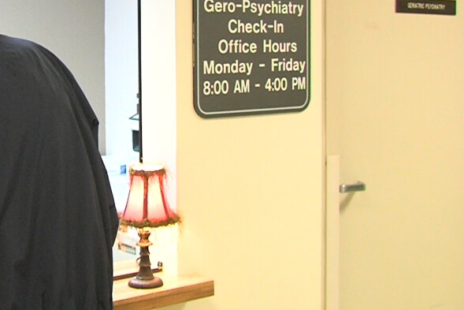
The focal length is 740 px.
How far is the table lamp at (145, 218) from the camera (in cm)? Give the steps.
Endpoints: (160, 166), (137, 289)
Physical span ≈ 34.7 cm
Span in the image = sqrt((160 - 137)^2 + (289 - 166)^2) = 125 px
Distance = focal length * physical span / span in the image = 740 * 34.7 / 125 = 205.4 cm
